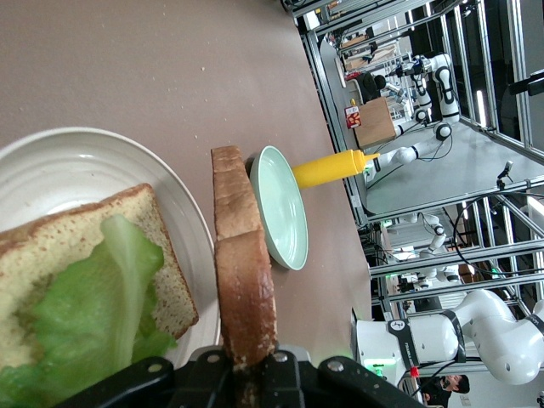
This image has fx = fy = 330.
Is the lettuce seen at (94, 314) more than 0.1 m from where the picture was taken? Yes.
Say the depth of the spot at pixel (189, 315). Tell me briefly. The spot at pixel (189, 315) lies at roughly 0.252 m from the camera.
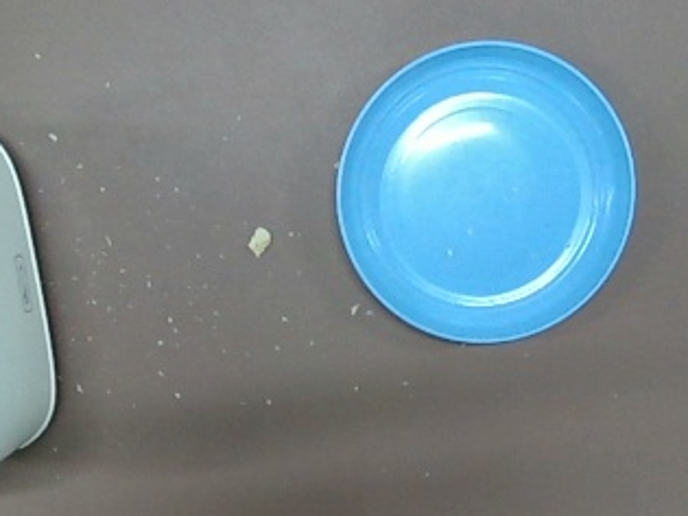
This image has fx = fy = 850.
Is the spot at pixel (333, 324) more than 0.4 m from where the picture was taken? Yes.
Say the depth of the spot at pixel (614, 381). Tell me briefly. The spot at pixel (614, 381) lies at roughly 0.600 m from the camera.
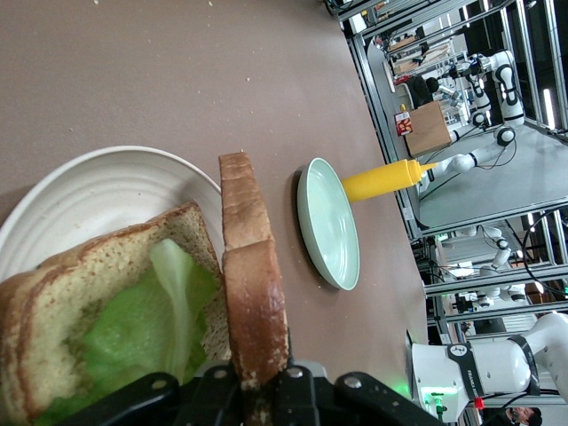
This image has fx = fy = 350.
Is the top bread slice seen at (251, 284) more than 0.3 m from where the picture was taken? No.
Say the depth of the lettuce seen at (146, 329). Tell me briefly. The lettuce seen at (146, 329) lies at roughly 0.165 m from the camera.
